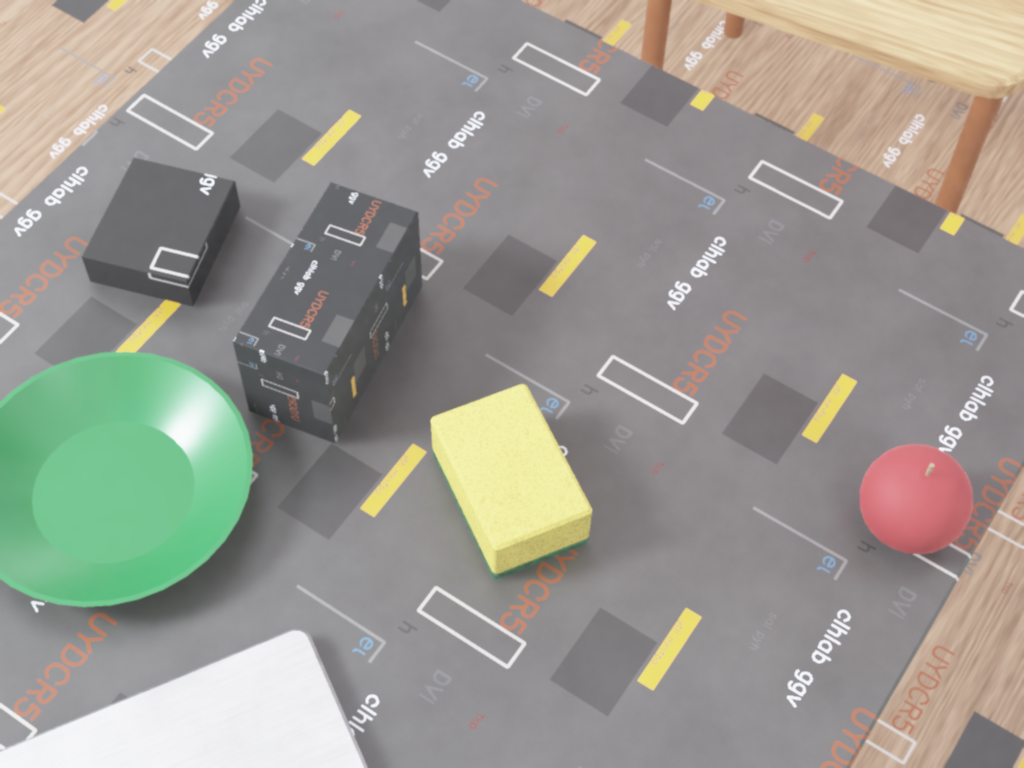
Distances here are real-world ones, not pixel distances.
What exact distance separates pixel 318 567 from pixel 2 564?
0.169 m

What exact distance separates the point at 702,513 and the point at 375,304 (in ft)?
0.722

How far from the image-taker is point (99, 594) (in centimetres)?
86.7

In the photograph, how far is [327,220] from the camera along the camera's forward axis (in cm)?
93.4

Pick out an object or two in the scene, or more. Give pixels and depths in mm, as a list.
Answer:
- box [162,231]: 989 mm
- plate [116,477]: 924 mm

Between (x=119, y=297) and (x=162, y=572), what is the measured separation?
20.1 centimetres

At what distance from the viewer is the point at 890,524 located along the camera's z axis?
2.874 feet

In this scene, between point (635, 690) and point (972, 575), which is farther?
point (972, 575)

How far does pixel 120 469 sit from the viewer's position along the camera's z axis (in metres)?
0.927

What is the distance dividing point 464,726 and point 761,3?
1.126 m

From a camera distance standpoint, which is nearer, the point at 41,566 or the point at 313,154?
the point at 41,566

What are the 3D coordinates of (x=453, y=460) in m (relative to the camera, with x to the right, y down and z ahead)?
(-0.032, 0.042, 0.893)

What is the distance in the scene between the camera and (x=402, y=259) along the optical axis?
0.942m

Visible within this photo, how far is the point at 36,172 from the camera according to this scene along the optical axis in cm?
221.2

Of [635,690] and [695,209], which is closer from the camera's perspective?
[635,690]

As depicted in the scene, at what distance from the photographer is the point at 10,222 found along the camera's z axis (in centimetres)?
102.5

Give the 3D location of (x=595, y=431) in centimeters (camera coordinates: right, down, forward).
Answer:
(4.9, 2.8, 94.9)

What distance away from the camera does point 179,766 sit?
0.826 m
